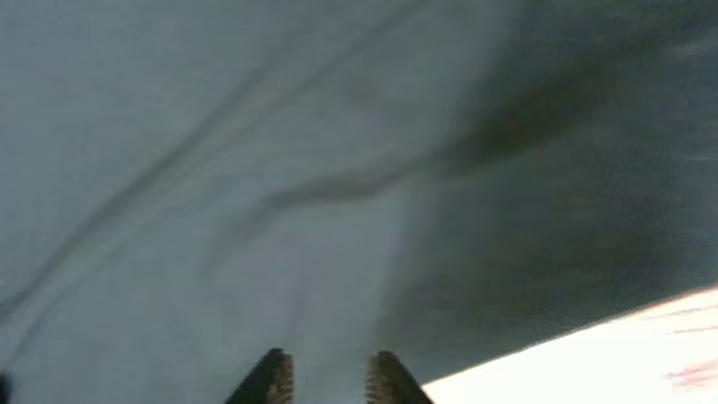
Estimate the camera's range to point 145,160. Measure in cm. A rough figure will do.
20
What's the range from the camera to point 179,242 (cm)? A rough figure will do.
21
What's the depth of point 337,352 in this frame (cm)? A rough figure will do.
19
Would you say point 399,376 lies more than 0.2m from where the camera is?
No.
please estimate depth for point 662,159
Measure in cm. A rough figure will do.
14
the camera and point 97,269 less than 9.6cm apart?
No.
